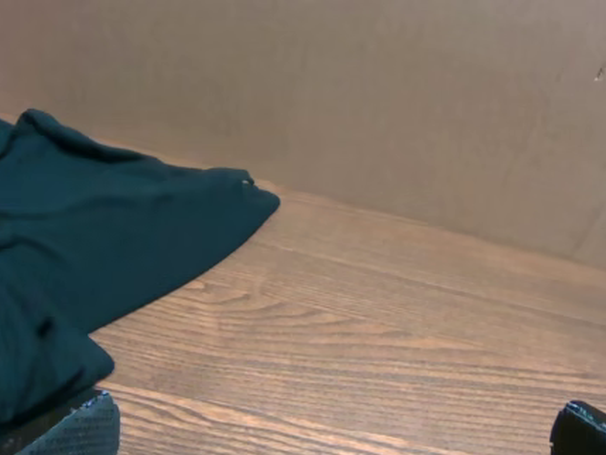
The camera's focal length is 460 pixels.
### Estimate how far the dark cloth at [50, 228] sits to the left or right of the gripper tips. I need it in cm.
left by 23.4 cm

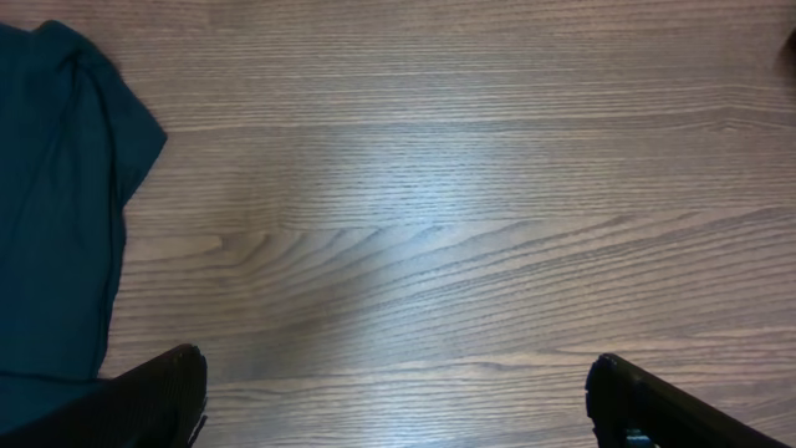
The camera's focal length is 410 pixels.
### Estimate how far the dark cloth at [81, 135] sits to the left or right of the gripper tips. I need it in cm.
left by 23.7 cm

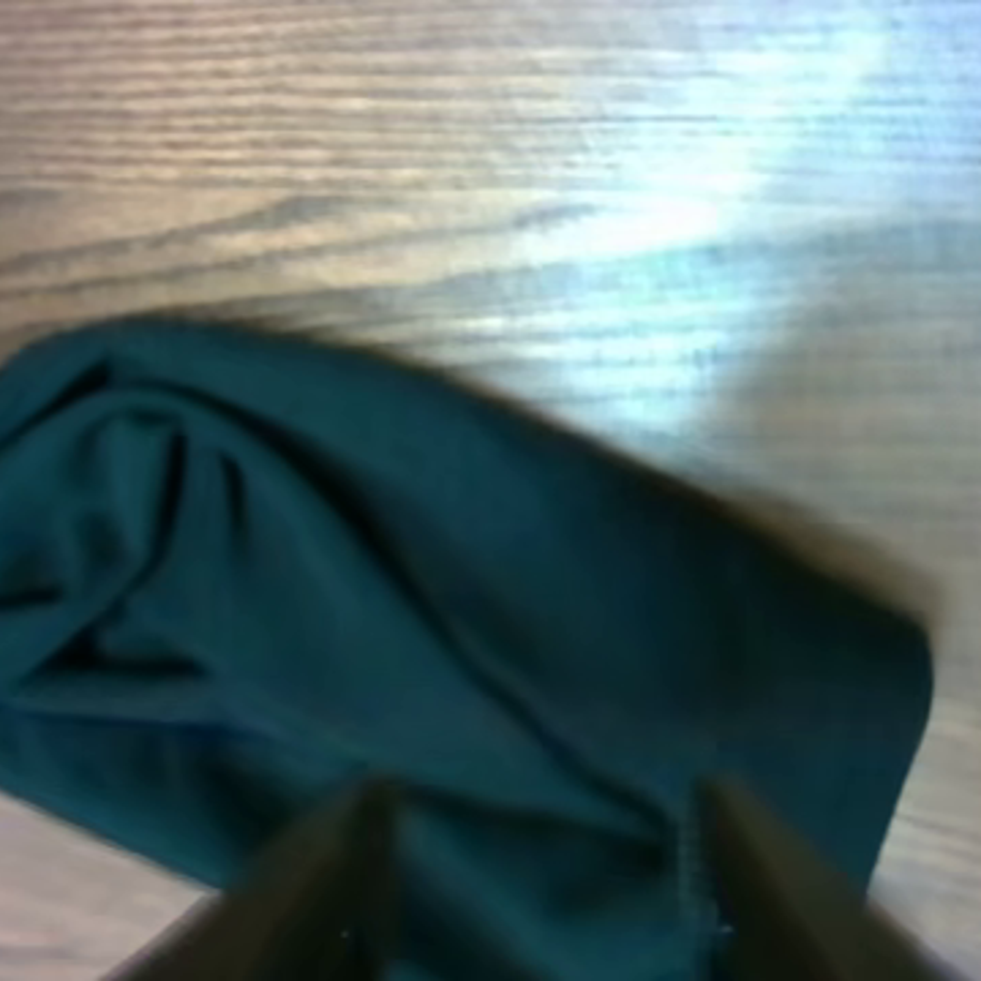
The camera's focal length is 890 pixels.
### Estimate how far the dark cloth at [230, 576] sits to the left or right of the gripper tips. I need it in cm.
left by 8.7 cm

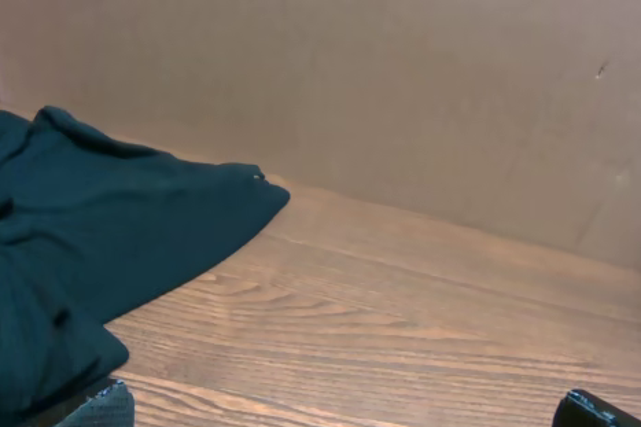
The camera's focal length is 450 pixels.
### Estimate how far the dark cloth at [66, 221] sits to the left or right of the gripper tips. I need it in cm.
left by 23.3 cm

